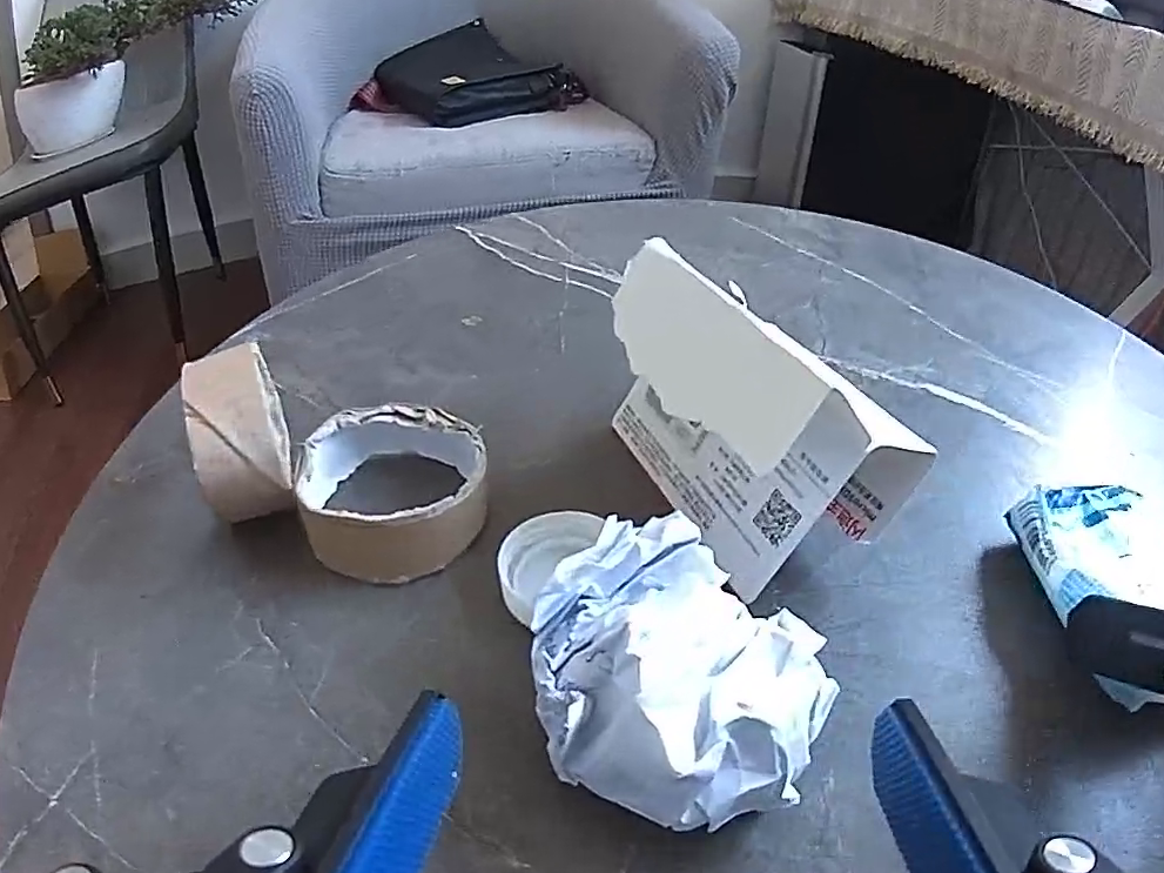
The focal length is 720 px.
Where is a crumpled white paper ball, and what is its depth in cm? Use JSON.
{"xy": [668, 671], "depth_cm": 11.8}
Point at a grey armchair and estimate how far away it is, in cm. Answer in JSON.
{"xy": [491, 161], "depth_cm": 86.7}
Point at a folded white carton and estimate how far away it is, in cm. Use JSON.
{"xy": [762, 413], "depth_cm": 13.8}
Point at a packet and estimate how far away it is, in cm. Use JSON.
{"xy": [1091, 542], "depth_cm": 17.0}
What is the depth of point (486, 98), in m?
0.949
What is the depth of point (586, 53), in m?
1.047
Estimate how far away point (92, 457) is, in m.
0.893
